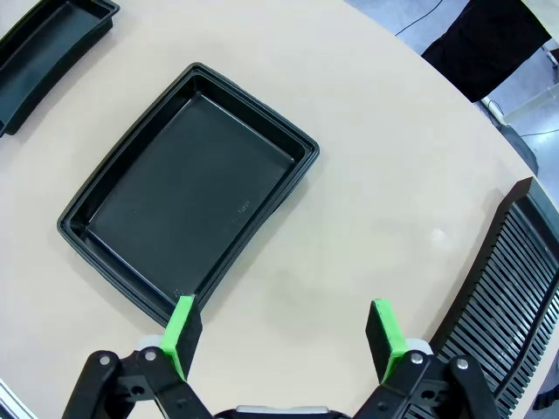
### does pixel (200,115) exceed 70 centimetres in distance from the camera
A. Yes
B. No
B

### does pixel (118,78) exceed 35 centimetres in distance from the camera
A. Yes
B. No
B

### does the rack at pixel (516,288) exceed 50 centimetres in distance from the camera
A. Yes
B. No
B

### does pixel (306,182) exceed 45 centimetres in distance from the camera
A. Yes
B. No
B

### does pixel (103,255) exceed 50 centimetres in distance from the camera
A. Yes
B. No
B

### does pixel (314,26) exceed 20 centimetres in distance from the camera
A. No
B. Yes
B

